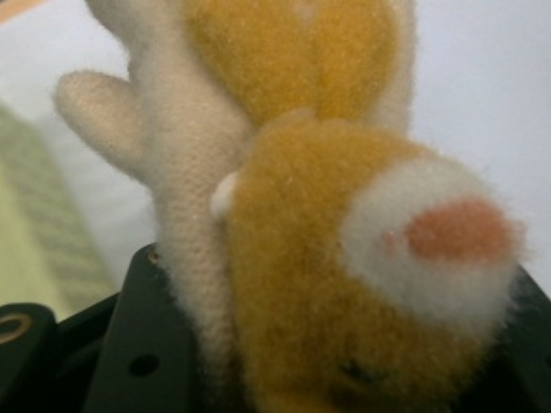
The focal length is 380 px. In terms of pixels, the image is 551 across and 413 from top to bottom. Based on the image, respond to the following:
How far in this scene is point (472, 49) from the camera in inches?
9.88

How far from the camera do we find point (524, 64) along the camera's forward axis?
24.8 centimetres

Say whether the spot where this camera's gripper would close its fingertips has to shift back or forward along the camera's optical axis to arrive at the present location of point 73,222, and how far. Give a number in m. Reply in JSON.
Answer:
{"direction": "forward", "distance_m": 0.092}

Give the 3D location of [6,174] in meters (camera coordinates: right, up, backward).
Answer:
(-0.109, 0.013, -0.152)

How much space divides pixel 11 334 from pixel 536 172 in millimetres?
270

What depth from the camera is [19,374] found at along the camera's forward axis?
5.5cm

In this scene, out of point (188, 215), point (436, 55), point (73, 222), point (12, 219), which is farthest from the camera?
point (436, 55)

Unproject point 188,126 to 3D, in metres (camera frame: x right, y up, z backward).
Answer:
(-0.017, 0.016, -0.073)

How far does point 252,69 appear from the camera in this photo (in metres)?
0.073

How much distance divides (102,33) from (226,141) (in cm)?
23.3

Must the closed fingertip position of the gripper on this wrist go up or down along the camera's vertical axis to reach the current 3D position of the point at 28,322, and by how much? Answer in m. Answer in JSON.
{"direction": "down", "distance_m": 0.018}

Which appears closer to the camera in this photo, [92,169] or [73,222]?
[73,222]

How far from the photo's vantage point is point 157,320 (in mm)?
67

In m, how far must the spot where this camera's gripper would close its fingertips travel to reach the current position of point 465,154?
0.167

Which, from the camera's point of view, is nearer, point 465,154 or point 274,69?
point 274,69

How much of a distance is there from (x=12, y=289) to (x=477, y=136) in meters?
0.292

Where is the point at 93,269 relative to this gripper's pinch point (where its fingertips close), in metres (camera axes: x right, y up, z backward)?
(-0.107, -0.031, -0.086)

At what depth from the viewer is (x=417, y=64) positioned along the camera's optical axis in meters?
0.248

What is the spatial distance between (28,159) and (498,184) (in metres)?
0.269

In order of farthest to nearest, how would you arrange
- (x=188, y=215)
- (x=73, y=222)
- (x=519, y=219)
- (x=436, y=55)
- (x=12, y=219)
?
(x=436, y=55), (x=519, y=219), (x=73, y=222), (x=12, y=219), (x=188, y=215)

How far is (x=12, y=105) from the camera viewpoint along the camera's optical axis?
0.238 m

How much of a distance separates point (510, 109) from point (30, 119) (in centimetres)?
30.8

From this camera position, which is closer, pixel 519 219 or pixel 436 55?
pixel 519 219

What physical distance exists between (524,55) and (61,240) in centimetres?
30.3

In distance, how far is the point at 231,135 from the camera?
0.074m

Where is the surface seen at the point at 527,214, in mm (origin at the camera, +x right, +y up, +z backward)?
(154, -5, -224)

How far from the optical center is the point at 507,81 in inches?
9.65
